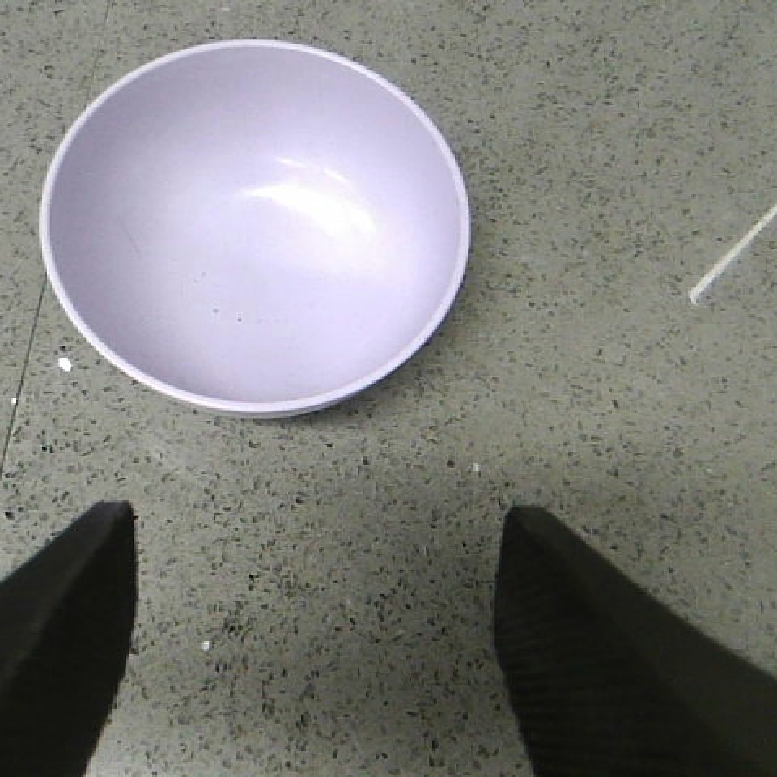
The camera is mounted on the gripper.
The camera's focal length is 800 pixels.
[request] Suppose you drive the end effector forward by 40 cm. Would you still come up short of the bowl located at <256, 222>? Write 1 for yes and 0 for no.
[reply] 0
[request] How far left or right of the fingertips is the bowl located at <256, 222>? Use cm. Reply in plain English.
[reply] The lateral shift required before the jaws line up with the bowl located at <256, 222> is 2.3 cm to the left.
